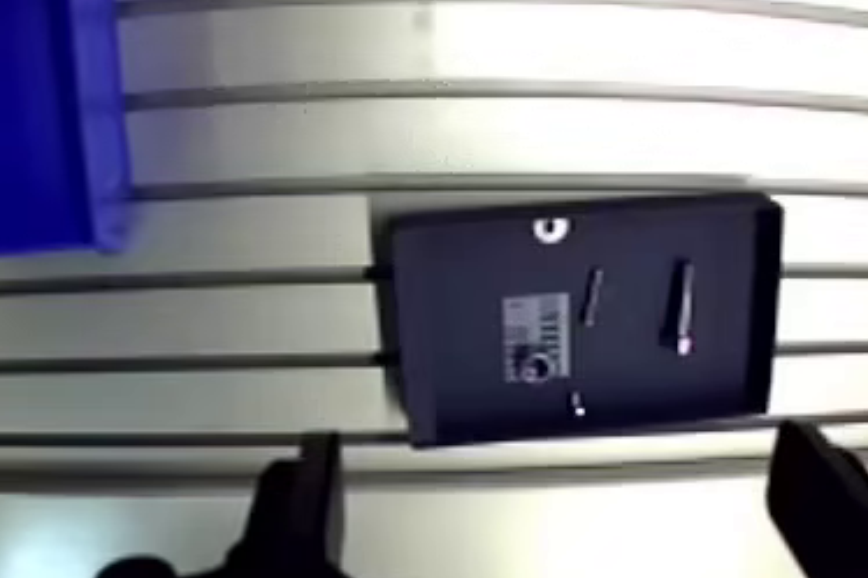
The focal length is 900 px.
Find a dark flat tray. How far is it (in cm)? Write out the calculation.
Location: (442, 374)
Opposite edges: (381, 332), (775, 304)
Size in the image = sqrt((775 - 381)^2 + (332 - 304)^2) = 395 px
Actual size ≈ 22.3 cm
Depth = focal length * actual size / size in the image = 900 * 22.3 / 395 = 50.8 cm
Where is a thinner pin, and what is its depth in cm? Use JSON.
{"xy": [590, 295], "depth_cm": 47.8}
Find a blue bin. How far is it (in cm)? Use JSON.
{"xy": [8, 89], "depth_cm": 43.0}
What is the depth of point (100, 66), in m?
0.398
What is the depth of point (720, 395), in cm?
50.6
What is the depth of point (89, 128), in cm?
37.7
